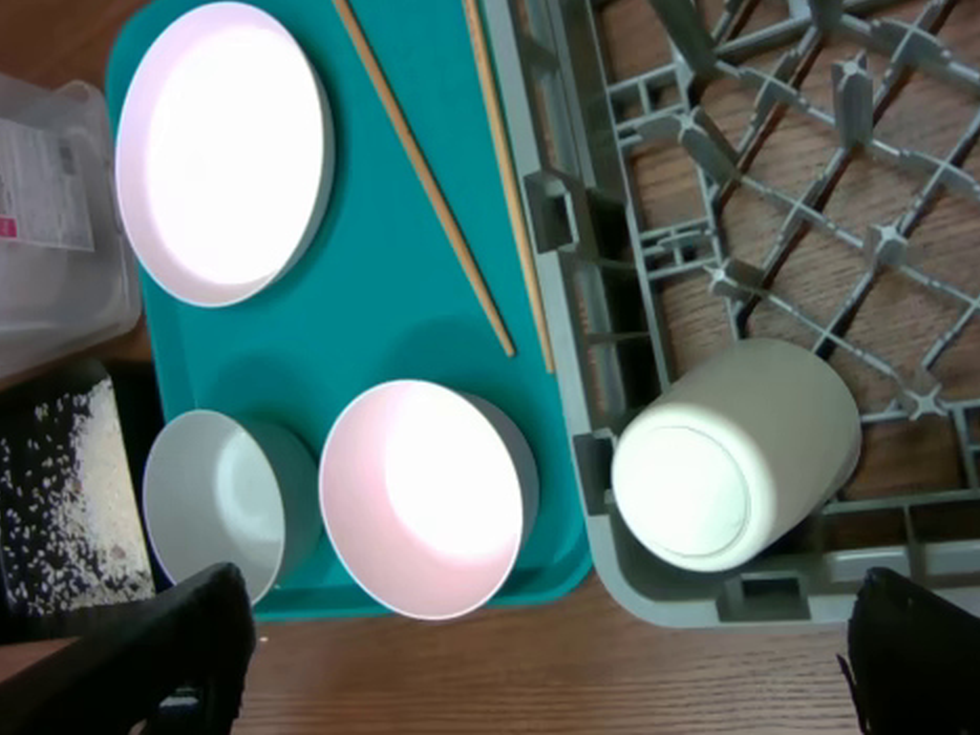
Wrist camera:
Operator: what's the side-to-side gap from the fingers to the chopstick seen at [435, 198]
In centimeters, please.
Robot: 6.4 left
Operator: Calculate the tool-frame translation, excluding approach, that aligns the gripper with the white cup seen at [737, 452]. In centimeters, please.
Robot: 5.6 right, 4.0 down
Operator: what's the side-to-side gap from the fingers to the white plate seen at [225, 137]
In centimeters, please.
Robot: 21.1 left
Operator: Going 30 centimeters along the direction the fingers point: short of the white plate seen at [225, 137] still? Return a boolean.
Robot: true
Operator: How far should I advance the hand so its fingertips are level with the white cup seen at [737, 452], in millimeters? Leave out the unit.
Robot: 102
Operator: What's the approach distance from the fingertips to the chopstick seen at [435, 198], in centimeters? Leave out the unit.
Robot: 30.3
